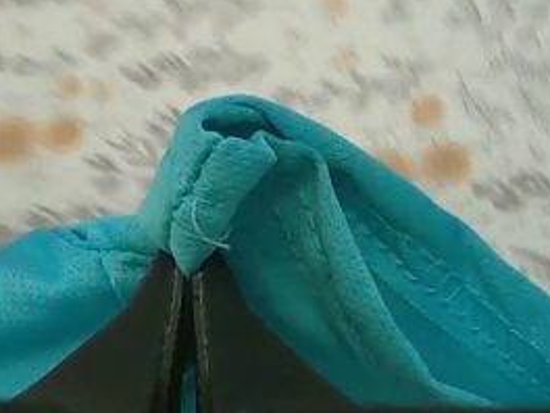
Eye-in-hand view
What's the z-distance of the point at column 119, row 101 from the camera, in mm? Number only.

568

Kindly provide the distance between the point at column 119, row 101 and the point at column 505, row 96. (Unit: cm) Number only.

25.8

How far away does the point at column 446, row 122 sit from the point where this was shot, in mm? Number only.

535

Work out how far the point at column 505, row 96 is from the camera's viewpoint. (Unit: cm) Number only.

53.7

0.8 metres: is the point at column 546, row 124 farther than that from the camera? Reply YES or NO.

NO

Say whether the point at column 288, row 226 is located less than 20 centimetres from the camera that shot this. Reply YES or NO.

YES

